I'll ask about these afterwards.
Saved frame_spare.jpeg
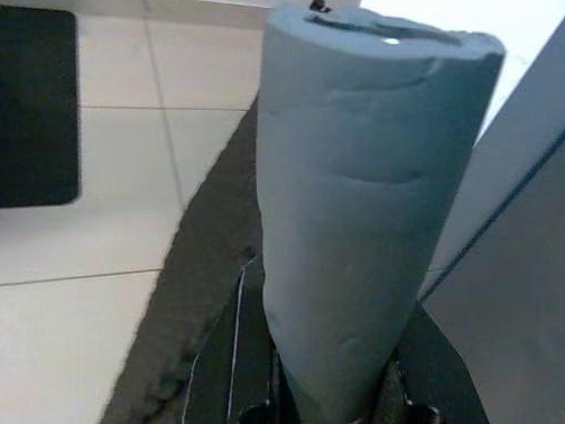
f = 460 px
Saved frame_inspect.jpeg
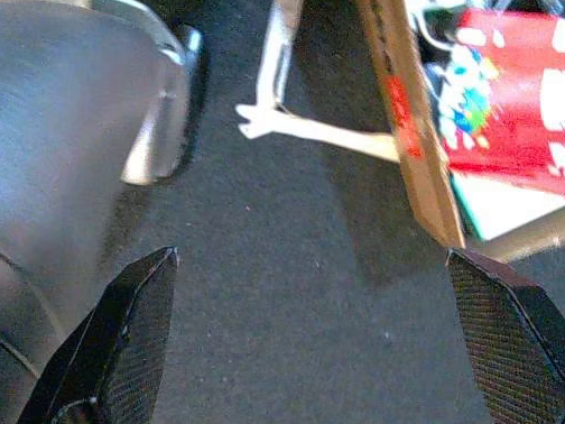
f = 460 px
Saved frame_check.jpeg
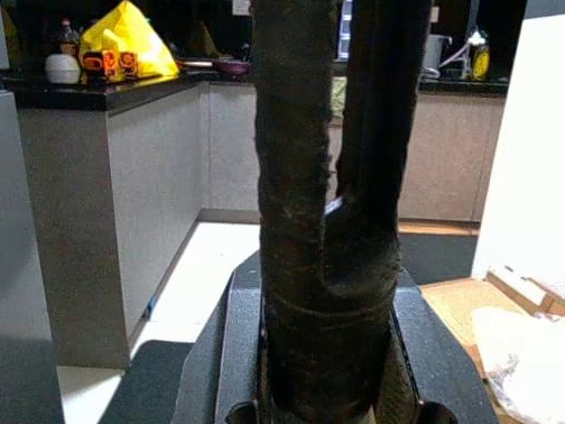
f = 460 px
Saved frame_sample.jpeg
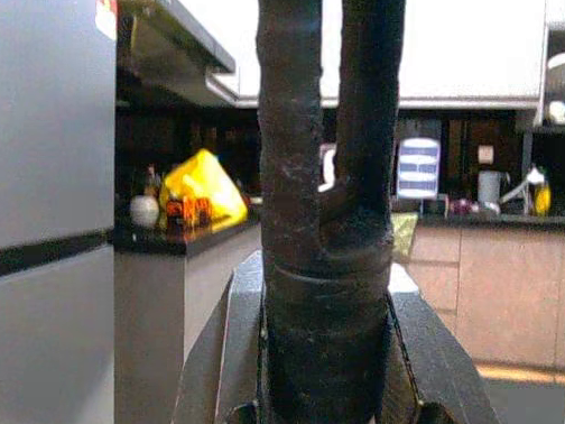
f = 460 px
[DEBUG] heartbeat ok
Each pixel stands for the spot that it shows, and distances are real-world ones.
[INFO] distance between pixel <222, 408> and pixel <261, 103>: 4 centimeters
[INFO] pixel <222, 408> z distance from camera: 6 centimeters
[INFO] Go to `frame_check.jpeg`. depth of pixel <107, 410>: 118 centimeters
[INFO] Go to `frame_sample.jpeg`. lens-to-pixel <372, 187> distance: 7 centimeters
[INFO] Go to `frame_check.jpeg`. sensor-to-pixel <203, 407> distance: 6 centimeters
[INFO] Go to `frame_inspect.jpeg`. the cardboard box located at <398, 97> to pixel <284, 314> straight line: 32 centimeters
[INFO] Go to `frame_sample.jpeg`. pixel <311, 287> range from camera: 7 centimeters
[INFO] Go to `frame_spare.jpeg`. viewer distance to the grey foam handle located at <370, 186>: 5 centimeters
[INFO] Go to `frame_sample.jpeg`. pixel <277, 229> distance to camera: 6 centimeters
